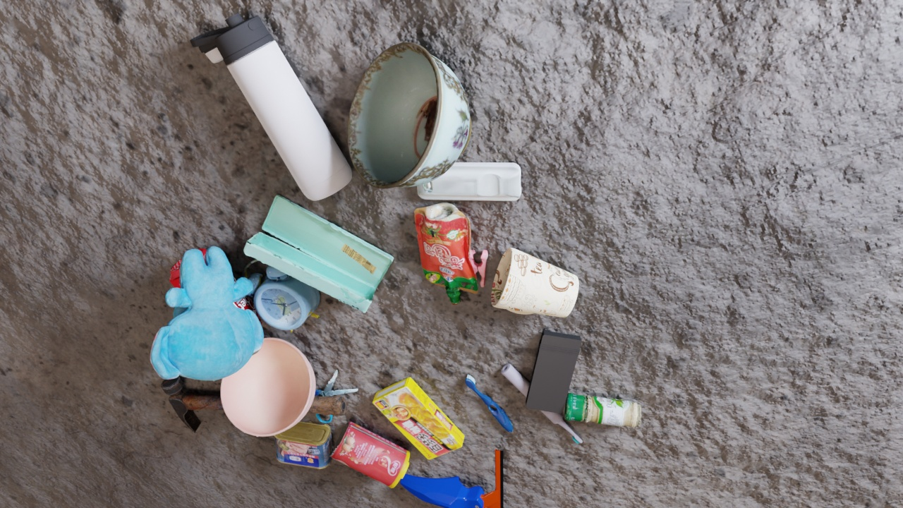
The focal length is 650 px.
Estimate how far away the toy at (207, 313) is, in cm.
87.4
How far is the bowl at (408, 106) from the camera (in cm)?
73.7
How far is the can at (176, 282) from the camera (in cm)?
96.2
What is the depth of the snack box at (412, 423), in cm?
106.2
